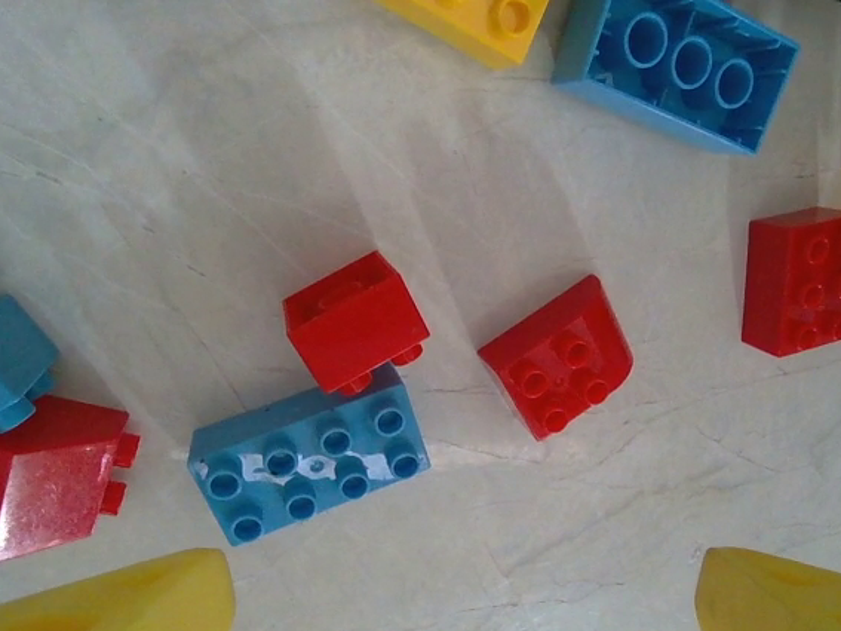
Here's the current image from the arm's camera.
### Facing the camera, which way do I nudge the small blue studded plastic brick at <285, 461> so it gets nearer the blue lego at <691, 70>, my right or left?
left

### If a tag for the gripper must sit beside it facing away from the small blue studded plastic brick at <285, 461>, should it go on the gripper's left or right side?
right

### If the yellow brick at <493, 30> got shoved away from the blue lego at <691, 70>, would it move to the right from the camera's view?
no

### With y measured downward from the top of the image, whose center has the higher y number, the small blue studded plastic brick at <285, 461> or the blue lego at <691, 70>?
the small blue studded plastic brick

